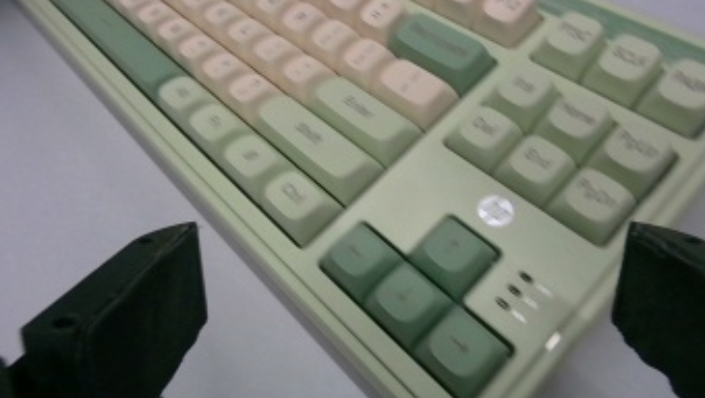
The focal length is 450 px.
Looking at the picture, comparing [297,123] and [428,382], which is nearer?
[428,382]

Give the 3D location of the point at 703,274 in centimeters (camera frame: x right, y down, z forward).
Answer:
(5.5, 1.2, 6.8)

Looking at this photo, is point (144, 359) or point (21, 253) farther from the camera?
point (21, 253)

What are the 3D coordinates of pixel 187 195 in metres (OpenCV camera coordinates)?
(-0.066, -0.001, 0.182)

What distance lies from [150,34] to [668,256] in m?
0.21

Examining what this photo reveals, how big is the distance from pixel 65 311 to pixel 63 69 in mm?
231

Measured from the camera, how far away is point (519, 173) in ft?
0.43

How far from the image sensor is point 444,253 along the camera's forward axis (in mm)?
122

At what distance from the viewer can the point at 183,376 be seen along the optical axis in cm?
14.5

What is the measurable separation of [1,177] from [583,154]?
24.0 cm

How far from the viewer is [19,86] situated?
24.2 cm

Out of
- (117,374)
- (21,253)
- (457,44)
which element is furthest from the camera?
(21,253)

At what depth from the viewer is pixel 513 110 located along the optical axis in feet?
0.46

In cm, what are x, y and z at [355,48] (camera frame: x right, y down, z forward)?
(0.1, -5.6, 16.9)

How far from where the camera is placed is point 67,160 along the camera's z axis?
0.678ft

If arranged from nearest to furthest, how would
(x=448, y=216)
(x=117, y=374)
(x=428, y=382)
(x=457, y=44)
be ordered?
(x=117, y=374), (x=428, y=382), (x=448, y=216), (x=457, y=44)

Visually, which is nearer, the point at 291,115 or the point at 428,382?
the point at 428,382

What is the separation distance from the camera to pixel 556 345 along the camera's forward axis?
112 mm

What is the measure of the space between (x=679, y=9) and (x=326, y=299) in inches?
7.97

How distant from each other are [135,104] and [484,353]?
6.38 inches

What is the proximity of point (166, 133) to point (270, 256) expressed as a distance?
0.07 m

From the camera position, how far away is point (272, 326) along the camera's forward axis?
0.15 metres

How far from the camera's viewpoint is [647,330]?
8.0 centimetres
